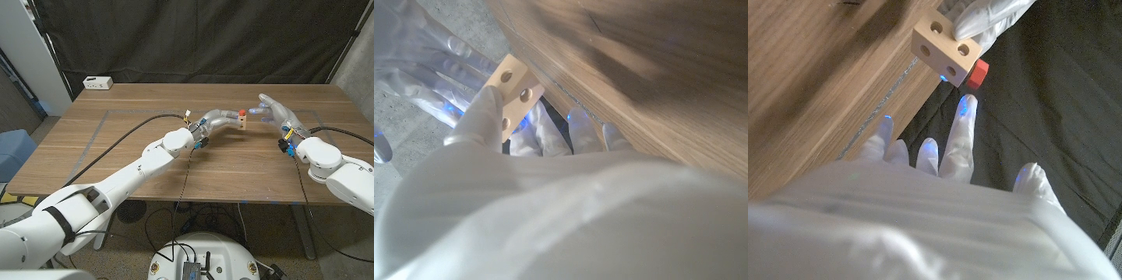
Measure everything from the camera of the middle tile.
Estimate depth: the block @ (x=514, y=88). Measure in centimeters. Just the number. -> 13.4
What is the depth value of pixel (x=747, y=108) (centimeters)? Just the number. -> 10.9
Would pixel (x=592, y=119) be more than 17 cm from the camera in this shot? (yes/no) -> Yes
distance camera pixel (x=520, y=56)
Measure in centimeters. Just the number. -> 67.1
